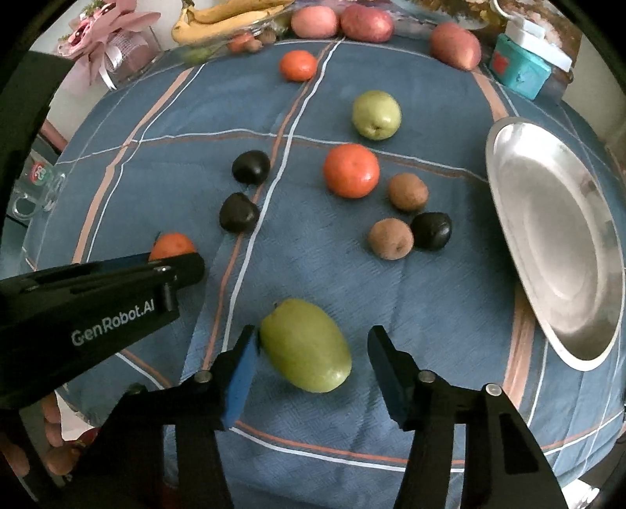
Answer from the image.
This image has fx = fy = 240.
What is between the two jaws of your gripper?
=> A green oval fruit is between the jaws.
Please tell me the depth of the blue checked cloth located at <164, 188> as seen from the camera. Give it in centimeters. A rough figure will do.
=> 17
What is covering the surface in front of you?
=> It is covered by a blue cloth with white and orange-brown stripes.
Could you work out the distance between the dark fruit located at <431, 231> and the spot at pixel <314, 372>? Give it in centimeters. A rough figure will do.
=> 10
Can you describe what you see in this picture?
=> A black gripper is open around a green oval fruit on a table, with other small fruits scattered about, a metal dish to the right and more fruit at the far edge.
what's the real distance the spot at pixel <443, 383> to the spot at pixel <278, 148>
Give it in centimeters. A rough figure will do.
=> 18
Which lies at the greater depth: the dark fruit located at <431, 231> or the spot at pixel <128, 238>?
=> spot at pixel <128, 238>
